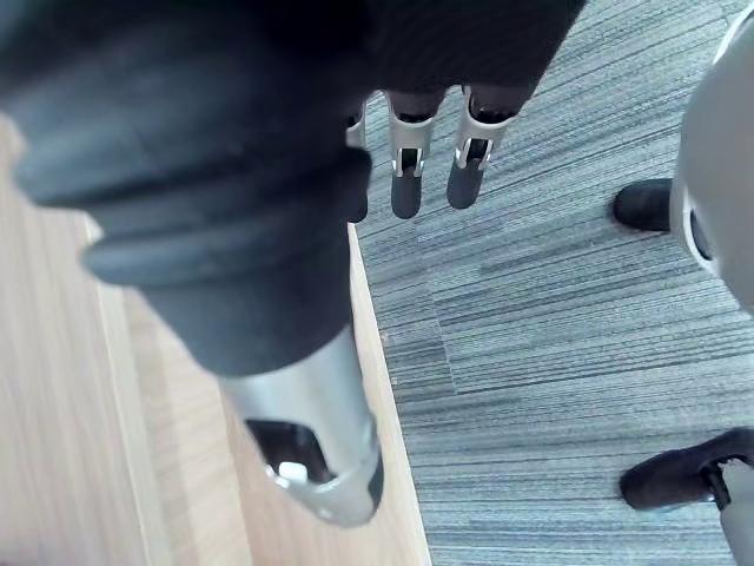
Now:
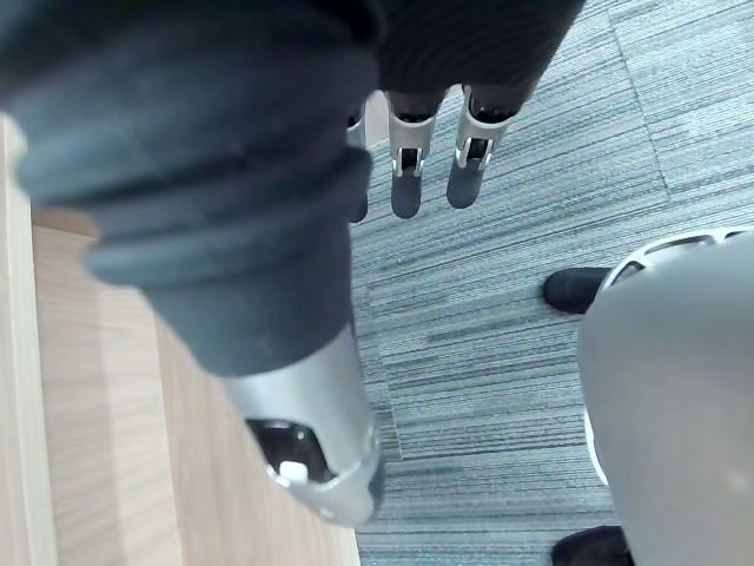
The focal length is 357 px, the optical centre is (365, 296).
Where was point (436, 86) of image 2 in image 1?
on the gripper
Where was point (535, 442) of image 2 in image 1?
[600, 369]
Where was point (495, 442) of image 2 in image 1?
[556, 371]
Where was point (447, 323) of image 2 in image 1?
[501, 253]
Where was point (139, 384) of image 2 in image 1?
hidden
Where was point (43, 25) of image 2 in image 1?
on the gripper
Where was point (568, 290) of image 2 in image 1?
[641, 205]
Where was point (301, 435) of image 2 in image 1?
on the gripper
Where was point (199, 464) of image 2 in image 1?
hidden
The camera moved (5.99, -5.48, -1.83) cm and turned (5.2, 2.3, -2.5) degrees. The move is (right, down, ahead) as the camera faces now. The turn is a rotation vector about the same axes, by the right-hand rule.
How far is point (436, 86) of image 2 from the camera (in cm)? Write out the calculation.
Same point in image 1: it moves with the camera, so can't triangulate
Depth ≈ 8.2 cm
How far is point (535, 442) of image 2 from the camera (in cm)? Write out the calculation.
Same point in image 1: (600, 369)
Lens distortion: small
Corrected for the turn = (600, 369) rotated by (-5.2, -2.3, 2.5) degrees = (581, 411)
Parallax in x = 581 - 535 = 46 px
Pixels from centre = 581 - 365 = 216 px
Depth = (focal length × move right - pixels from centre × move ahead) / parallax = (357 × 5.99 - 216 × (-1.83)) / 46 = (2138.43 - (-395.28)) / 46 = 2533.71 / 46 = 55.1 cm
